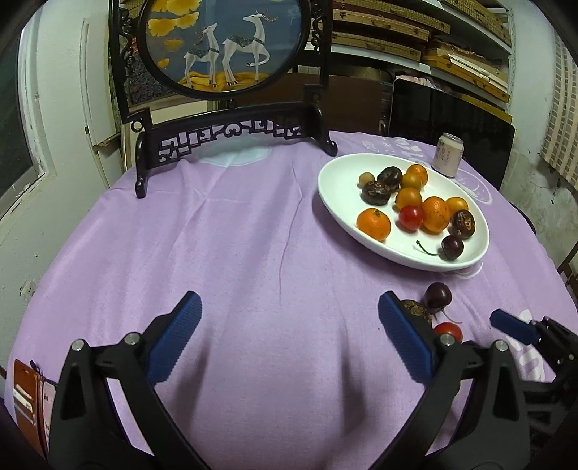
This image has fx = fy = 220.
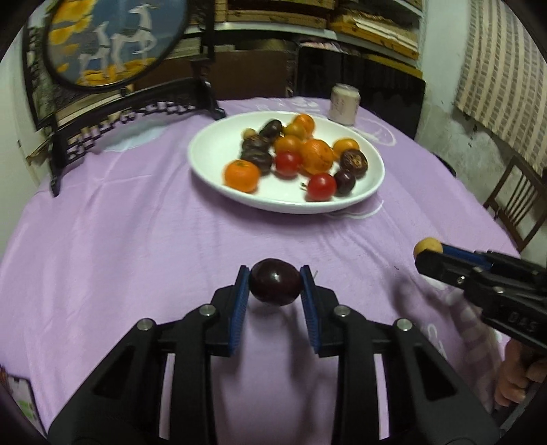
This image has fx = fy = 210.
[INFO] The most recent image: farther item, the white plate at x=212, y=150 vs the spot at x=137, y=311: the white plate at x=212, y=150
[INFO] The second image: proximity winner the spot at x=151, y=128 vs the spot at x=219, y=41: the spot at x=151, y=128
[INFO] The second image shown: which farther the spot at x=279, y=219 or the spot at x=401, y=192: the spot at x=401, y=192
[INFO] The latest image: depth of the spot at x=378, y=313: 142 mm
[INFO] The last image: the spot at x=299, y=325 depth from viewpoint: 137 mm
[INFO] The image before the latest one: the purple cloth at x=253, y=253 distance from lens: 224 mm
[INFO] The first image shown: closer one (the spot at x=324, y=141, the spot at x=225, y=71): the spot at x=225, y=71
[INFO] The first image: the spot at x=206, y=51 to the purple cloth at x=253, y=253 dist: 340 mm
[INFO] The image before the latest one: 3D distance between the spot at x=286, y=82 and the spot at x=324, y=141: 735 mm
